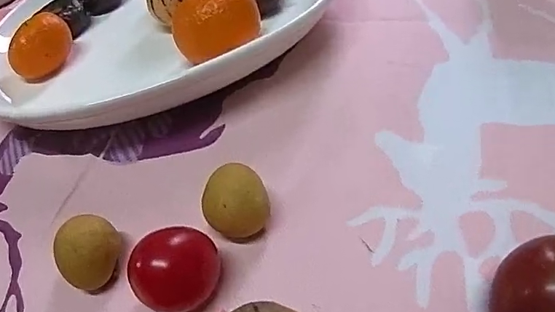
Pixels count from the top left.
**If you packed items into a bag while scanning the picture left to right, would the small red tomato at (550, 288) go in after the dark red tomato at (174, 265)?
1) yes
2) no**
1

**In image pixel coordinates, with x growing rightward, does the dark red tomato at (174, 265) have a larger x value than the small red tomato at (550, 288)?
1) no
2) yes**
1

